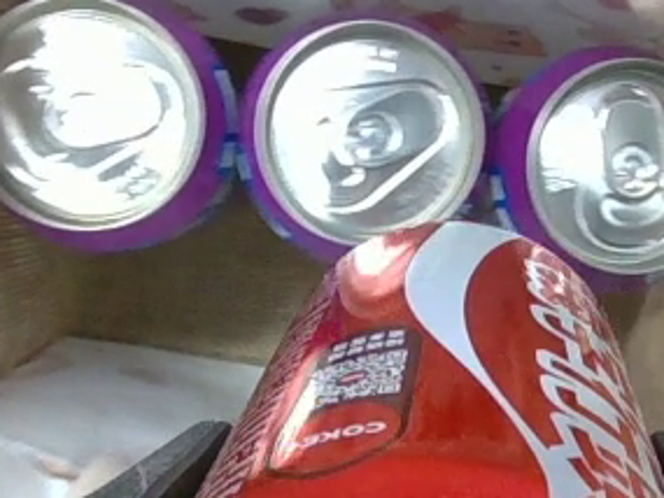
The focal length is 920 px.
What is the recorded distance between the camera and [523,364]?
111 millimetres

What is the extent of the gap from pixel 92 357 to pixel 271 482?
0.23 metres

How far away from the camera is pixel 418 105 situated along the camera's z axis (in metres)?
0.22

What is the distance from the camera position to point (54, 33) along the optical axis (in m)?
0.22

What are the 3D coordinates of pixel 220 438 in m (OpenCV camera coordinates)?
(-0.017, 0.030, 0.144)

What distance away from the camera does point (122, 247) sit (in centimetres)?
23.4

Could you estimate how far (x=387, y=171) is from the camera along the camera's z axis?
221 millimetres

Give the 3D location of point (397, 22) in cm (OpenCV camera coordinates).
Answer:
(1.6, -5.4, 22.3)

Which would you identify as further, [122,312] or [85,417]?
[122,312]

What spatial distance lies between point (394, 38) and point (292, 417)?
5.33 inches

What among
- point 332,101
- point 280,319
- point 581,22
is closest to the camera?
point 332,101

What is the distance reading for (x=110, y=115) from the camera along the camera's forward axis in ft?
0.73

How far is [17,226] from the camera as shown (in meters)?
0.26

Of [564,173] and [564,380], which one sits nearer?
[564,380]

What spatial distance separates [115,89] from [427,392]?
0.14 metres

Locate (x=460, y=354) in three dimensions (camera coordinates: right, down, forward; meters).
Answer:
(0.016, 0.013, 0.111)

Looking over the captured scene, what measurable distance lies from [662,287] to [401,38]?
112 mm

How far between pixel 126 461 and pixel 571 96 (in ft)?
0.46

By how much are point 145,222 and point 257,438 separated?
0.12 m

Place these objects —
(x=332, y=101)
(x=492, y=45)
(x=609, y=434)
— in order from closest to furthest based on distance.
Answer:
1. (x=609, y=434)
2. (x=332, y=101)
3. (x=492, y=45)

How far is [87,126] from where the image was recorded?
8.81 inches

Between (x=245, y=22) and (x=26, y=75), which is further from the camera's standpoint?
(x=245, y=22)

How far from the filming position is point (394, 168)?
22.1 centimetres
